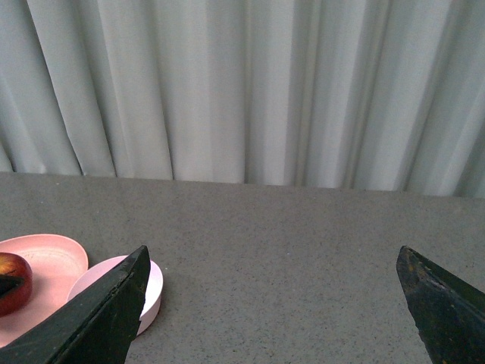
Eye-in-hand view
Gripper-view vertical move to the apple = down
fingertip-to-apple lateral offset (m) = left: 0.313
the apple camera distance (m) = 0.401
